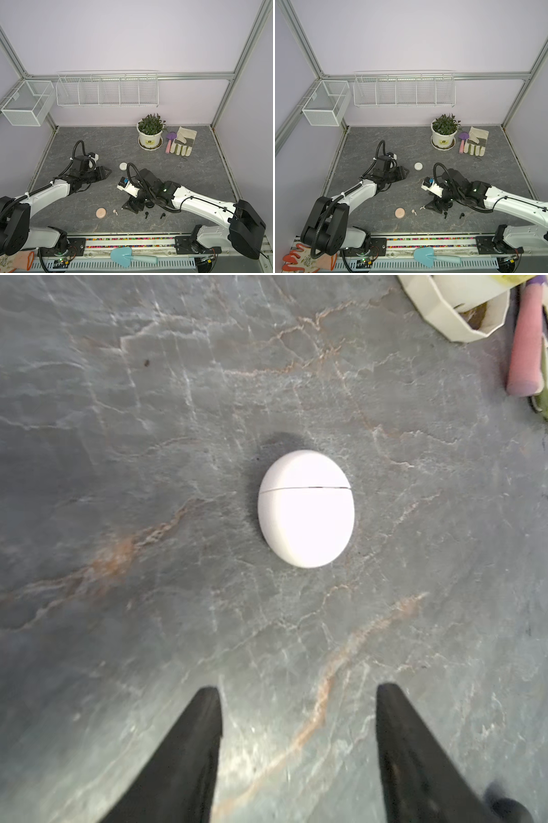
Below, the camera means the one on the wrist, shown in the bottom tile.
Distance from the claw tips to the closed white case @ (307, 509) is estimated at 0.074 meters.
